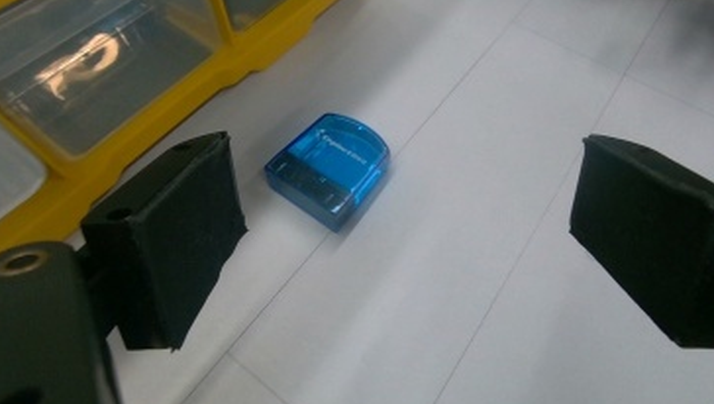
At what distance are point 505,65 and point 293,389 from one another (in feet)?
0.827

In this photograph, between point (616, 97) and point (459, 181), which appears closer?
point (459, 181)

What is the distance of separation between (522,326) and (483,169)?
95 millimetres

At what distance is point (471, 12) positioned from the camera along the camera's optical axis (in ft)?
1.082

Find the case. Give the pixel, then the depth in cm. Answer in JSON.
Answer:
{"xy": [328, 169], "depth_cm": 23.3}

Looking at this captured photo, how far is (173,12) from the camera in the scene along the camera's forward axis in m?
0.229

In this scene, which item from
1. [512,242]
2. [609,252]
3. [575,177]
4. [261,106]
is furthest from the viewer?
[261,106]

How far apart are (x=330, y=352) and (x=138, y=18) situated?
0.624 ft

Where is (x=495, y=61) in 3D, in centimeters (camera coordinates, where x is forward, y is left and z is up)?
(30.3, -10.1, 10.2)

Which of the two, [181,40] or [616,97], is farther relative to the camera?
[616,97]

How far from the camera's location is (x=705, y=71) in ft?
0.985

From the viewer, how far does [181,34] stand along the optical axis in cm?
24.0

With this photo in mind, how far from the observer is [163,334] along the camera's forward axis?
0.251 ft

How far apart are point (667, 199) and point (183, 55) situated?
249 mm

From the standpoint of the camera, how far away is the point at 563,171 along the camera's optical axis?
257 millimetres

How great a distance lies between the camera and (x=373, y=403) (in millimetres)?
195

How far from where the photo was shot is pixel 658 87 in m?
0.293

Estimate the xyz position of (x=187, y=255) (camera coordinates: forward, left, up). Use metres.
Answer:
(0.083, 0.032, -0.010)
